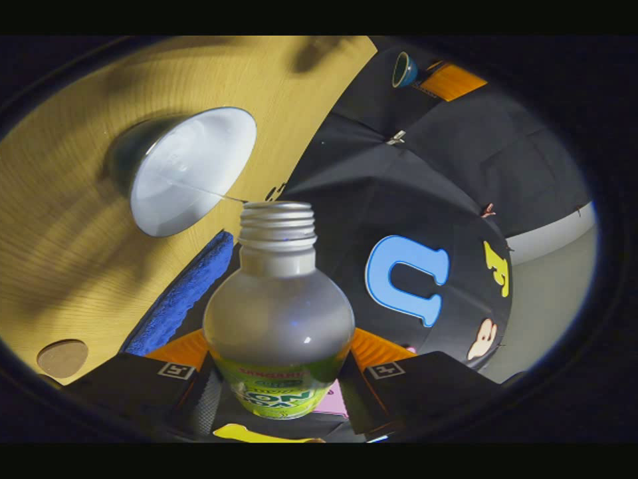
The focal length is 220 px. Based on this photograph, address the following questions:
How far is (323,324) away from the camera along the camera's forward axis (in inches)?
3.01

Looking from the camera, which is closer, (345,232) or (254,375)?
(254,375)

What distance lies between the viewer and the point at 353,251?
562mm

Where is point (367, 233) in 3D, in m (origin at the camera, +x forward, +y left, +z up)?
(0.602, -0.143, 0.019)

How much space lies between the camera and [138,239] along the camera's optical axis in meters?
0.120

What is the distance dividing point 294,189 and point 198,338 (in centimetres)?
55.3

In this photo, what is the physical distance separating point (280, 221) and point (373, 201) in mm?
554

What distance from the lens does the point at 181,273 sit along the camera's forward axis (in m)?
0.252

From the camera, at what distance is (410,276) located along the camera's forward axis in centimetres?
55.5

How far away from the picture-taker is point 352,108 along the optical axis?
554 mm

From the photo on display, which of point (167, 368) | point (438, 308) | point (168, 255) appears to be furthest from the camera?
point (438, 308)

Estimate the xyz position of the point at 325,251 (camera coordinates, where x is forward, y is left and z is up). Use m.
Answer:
(0.571, -0.020, -0.036)

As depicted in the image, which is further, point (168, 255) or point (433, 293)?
point (433, 293)

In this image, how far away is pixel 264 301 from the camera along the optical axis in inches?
2.89

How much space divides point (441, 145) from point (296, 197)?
53.8cm

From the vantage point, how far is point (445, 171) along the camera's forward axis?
56.6cm

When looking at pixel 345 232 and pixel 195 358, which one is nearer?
pixel 195 358

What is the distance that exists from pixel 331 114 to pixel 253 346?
70.2cm

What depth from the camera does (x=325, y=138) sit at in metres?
0.571

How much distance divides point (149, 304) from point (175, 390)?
226 millimetres

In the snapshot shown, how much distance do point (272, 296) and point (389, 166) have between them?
61.4 cm

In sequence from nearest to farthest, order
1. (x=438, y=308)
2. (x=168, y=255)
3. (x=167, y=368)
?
(x=167, y=368), (x=168, y=255), (x=438, y=308)

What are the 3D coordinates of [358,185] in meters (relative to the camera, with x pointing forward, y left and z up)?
(0.588, -0.119, 0.174)
